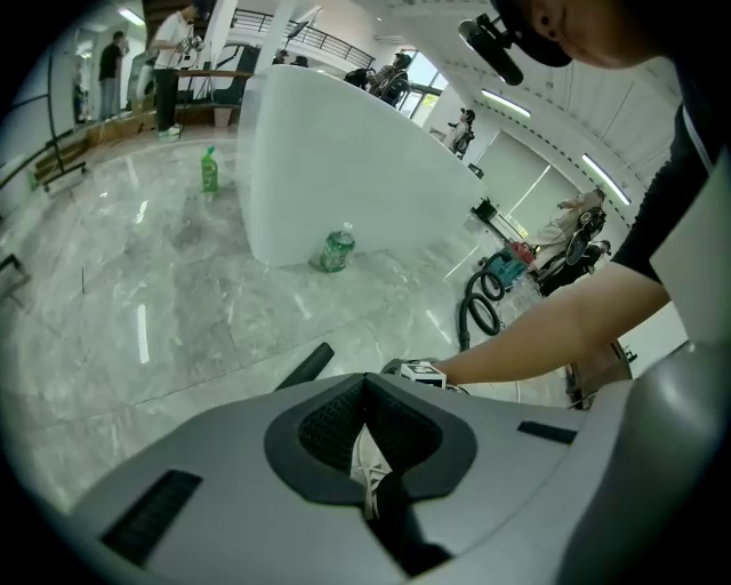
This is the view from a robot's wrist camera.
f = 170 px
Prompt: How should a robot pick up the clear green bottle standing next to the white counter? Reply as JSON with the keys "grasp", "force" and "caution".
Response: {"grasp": "close around the sides of the bottle", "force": "gentle but firm", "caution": "keep it upright and avoid bumping the counter"}

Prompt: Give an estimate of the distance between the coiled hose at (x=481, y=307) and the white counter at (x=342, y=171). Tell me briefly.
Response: Roughly 116.3 cm in a straight line.

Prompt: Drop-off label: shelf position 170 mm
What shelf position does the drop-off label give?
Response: The label gives a shelf position of 170 mm.

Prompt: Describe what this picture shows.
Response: A fisheye view of a bright indoor room with a shiny marble-like floor, a curved white counter, green bottles on the floor, a coiled black hose, several people, and a person's arm reaching in close to the camera.

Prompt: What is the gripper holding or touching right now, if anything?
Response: The gripper doesn't appear to be holding any object.

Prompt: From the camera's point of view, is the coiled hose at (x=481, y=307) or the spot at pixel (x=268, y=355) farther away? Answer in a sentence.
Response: My answer is the coiled hose at (x=481, y=307).

